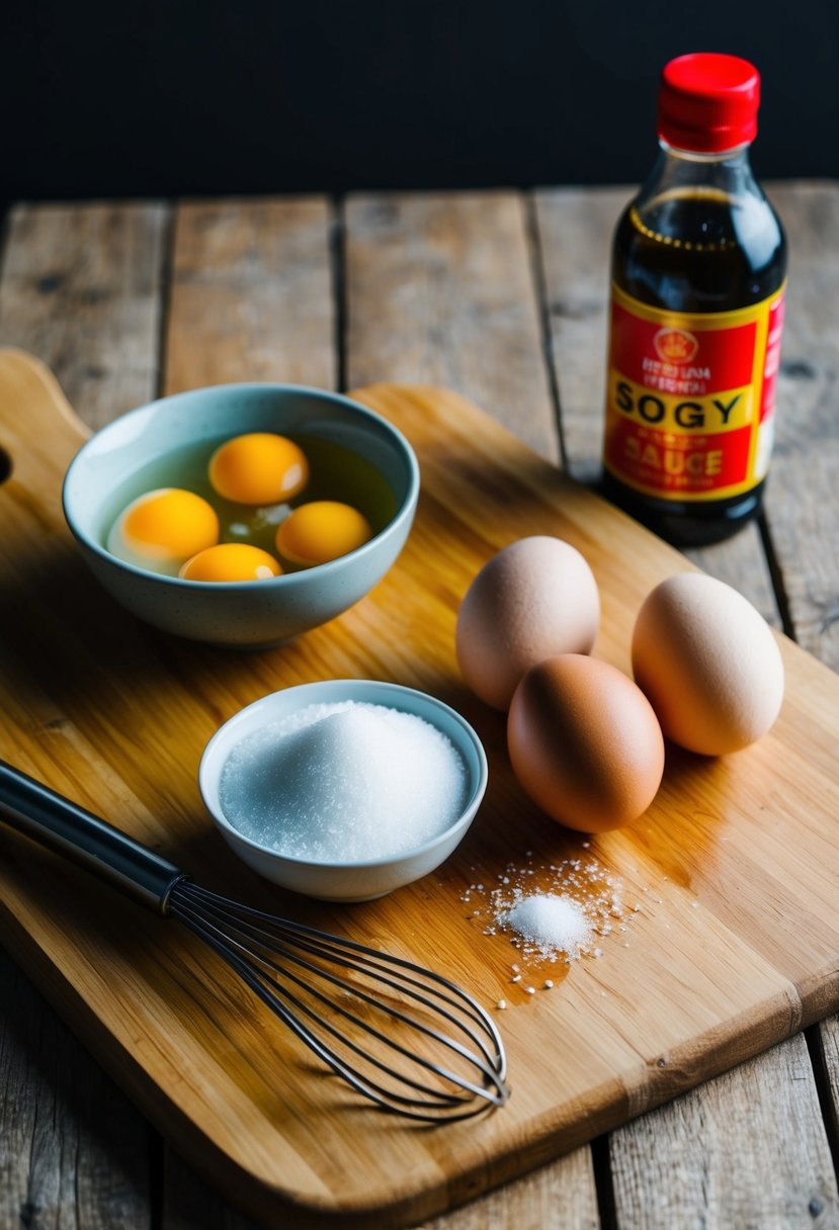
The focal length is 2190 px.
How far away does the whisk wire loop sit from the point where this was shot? 0.617 m
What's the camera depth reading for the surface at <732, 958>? 0.638 m
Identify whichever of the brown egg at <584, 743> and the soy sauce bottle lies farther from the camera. The soy sauce bottle
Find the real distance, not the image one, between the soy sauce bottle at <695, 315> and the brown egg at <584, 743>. 0.185 m
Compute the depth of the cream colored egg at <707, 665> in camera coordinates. 0.678 m
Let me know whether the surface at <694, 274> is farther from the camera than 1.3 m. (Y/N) N
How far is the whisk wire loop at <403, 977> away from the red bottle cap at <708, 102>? 0.308 m
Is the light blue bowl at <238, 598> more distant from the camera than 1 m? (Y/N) N
